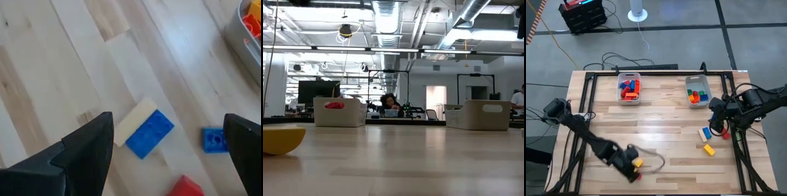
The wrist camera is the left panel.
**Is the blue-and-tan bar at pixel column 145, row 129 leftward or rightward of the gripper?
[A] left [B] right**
[A]

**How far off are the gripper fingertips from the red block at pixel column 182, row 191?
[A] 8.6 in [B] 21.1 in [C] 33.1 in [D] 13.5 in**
[A]

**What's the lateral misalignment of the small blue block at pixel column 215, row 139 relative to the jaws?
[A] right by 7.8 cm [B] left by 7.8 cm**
[A]

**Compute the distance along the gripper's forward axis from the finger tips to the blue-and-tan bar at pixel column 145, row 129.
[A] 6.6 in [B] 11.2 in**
[A]

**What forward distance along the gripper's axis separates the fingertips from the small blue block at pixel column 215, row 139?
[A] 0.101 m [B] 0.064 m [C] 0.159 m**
[C]

